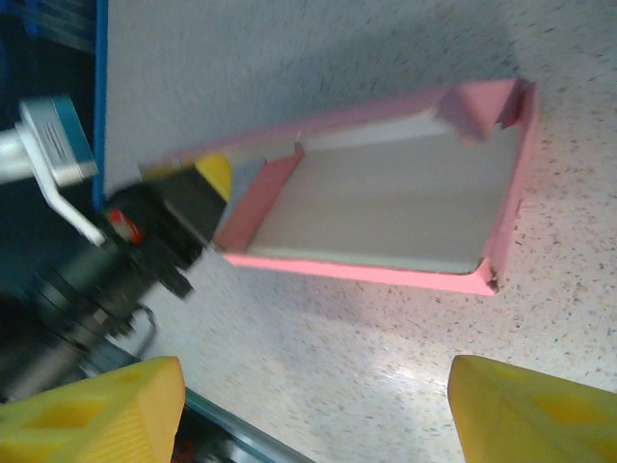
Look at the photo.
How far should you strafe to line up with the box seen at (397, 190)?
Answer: 57mm right
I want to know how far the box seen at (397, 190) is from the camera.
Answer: About 255mm
